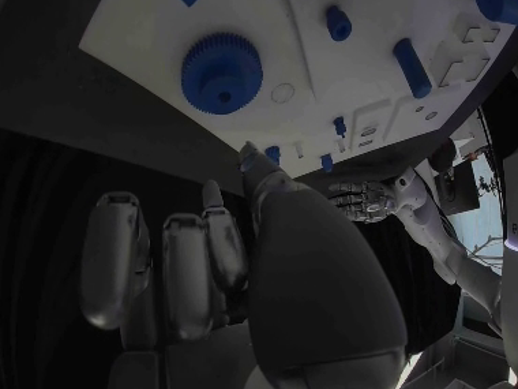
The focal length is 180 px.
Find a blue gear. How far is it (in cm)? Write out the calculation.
Pixel: (222, 71)
Opposite edges: (222, 33), (222, 113)
Apparent size = 113 - 33 = 80 px
Real size ~ 5.0 cm
Depth = focal length * real size / apparent size = 180 * 5.0 / 80 = 11.2 cm
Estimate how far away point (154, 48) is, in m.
0.090
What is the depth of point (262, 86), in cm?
14.7
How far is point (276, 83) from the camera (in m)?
0.147
